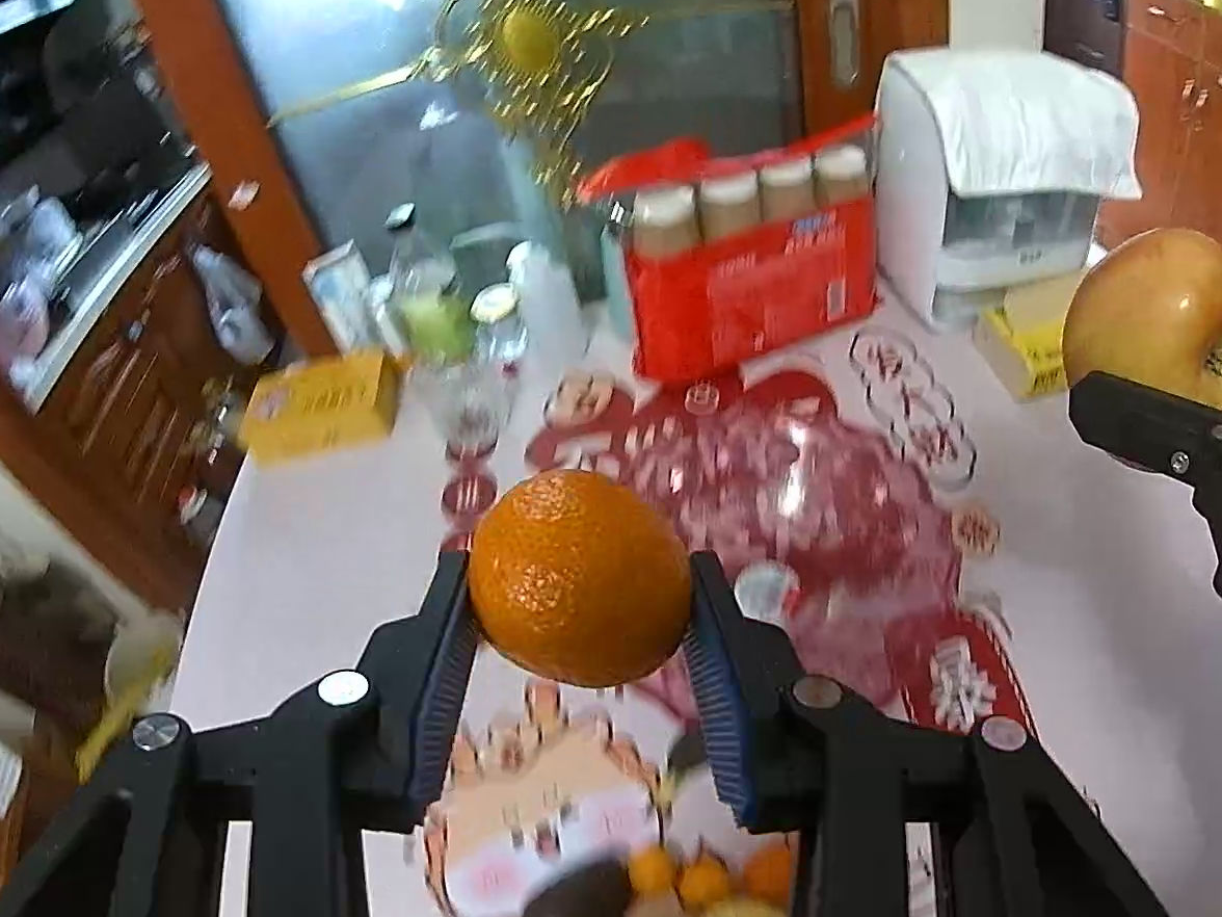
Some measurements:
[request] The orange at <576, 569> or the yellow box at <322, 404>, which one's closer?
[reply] the orange
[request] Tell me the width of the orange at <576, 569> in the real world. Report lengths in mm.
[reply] 37 millimeters
